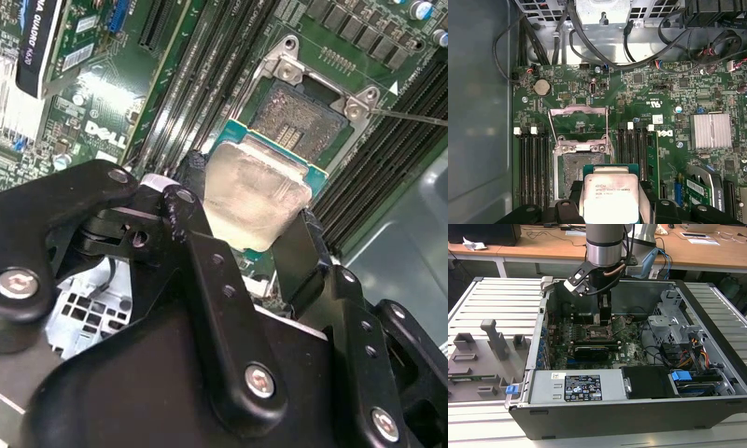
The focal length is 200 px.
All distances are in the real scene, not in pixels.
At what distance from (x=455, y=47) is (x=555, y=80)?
11.6cm

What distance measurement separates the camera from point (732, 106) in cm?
24.5

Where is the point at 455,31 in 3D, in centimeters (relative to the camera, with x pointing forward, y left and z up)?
(15.4, 11.2, 6.3)

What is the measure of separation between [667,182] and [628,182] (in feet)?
0.37

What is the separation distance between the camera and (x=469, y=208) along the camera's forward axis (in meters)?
0.17

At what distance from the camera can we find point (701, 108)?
244mm

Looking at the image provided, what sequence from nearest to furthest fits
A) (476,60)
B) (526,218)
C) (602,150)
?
1. (526,218)
2. (476,60)
3. (602,150)

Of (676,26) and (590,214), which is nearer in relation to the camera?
(590,214)

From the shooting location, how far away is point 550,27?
0.28m

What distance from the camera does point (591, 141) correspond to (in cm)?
24.0

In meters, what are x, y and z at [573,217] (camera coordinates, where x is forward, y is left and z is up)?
(0.094, 0.012, -0.051)

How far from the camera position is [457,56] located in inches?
6.15

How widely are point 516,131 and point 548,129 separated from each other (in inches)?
1.49

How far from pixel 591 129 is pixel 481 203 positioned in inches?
5.39

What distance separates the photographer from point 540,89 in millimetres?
247

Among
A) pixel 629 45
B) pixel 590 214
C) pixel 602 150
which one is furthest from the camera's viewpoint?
pixel 629 45

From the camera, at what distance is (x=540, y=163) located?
0.798ft

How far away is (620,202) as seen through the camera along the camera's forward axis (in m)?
0.15

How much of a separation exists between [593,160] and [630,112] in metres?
0.08

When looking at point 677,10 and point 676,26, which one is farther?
point 676,26

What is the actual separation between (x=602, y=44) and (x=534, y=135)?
0.494 ft

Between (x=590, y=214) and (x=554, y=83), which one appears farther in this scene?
(x=554, y=83)

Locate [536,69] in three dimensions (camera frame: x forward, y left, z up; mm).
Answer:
(242, 75, 52)
